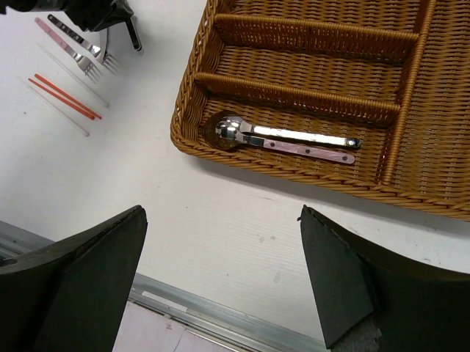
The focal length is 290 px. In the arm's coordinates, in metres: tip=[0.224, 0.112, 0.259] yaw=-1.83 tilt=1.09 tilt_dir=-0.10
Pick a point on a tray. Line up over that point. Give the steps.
Tray: at (364, 70)
Spot straight below the gripper: (284, 224)
Error right in the picture ≈ 0.110 m
Error up in the picture ≈ 0.197 m
Picture right, in the arm's axes = (cos(yaw), sin(yaw)) = (cos(-1.83), sin(-1.83)) = (-0.256, -0.967)
Picture up, in the arm's axes = (-sin(yaw), cos(yaw)) = (0.967, -0.256)
Move = error right × picture right + error up × picture up = 0.110 × (-0.256, -0.967) + 0.197 × (0.967, -0.256) = (0.162, -0.157) m
Target = tip + move = (0.224, 0.112) + (0.162, -0.157) = (0.386, -0.045) m
Length of the move = √(0.162² + (-0.157)²) = 0.226 m
Lined up to begin with (within 0.02 m)? 0.226 ≥ 0.02, so no
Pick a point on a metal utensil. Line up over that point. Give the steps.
Metal utensil: at (225, 115)
Spot straight below the gripper: (284, 224)
Error right in the picture ≈ -0.075 m
Error up in the picture ≈ 0.152 m
Picture right, in the arm's axes = (cos(yaw), sin(yaw)) = (cos(-1.83), sin(-1.83)) = (-0.256, -0.967)
Picture up, in the arm's axes = (-sin(yaw), cos(yaw)) = (0.967, -0.256)
Move = error right × picture right + error up × picture up = -0.075 × (-0.256, -0.967) + 0.152 × (0.967, -0.256) = (0.166, 0.034) m
Target = tip + move = (0.224, 0.112) + (0.166, 0.034) = (0.390, 0.146) m
Length of the move = √(0.166² + 0.034²) = 0.169 m
Lined up to begin with (within 0.02 m)? 0.169 ≥ 0.02, so no
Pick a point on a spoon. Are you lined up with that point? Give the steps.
Spoon: at (224, 136)
Spot straight below the gripper: (284, 224)
Error right in the picture ≈ -0.077 m
Error up in the picture ≈ 0.121 m
Picture right, in the arm's axes = (cos(yaw), sin(yaw)) = (cos(-1.83), sin(-1.83)) = (-0.256, -0.967)
Picture up, in the arm's axes = (-sin(yaw), cos(yaw)) = (0.967, -0.256)
Move = error right × picture right + error up × picture up = -0.077 × (-0.256, -0.967) + 0.121 × (0.967, -0.256) = (0.137, 0.043) m
Target = tip + move = (0.224, 0.112) + (0.137, 0.043) = (0.361, 0.155) m
Length of the move = √(0.137² + 0.043²) = 0.144 m
Lined up (within 0.02 m)? 0.144 ≥ 0.02, so no
